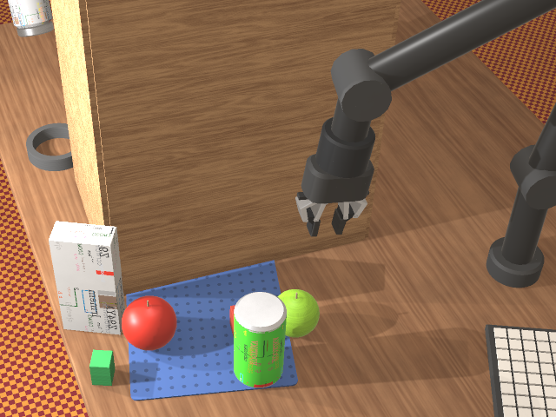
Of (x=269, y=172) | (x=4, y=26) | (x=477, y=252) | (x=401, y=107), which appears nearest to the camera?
(x=269, y=172)

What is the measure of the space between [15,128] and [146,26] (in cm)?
63.2

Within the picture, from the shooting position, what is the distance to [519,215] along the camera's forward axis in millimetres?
1376

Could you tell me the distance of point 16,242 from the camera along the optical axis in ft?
8.62

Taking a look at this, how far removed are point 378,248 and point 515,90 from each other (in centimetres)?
189.1

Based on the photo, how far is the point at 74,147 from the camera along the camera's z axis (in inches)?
58.39

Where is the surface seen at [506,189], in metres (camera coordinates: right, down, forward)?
(0.374, -0.030, 1.606)

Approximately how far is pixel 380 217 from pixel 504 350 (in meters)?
0.31

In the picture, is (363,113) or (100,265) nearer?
(363,113)

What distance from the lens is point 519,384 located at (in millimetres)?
1295

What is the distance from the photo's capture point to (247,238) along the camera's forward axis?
4.643 ft

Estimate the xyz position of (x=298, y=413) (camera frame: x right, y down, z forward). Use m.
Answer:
(0.026, 0.264, 1.269)

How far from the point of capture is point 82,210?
5.029 ft

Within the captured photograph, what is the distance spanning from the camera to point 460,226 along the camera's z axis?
1539 mm

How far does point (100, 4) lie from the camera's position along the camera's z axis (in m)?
1.08

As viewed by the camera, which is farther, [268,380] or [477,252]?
[477,252]

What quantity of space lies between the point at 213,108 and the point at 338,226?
0.24m
